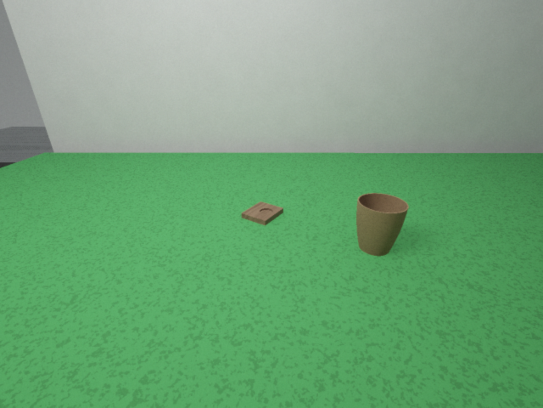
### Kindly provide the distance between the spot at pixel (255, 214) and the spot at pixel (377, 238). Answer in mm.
215 mm

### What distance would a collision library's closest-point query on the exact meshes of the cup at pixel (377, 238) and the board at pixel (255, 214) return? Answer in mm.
150 mm

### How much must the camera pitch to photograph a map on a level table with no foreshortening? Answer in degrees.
65 degrees

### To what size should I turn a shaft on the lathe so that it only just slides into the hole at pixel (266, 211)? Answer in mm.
25 mm

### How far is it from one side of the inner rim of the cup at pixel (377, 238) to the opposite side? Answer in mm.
65 mm

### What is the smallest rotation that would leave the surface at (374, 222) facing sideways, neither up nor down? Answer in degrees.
5 degrees

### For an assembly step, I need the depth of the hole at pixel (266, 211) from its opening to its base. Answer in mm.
4 mm

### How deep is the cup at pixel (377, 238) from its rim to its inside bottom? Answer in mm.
73 mm

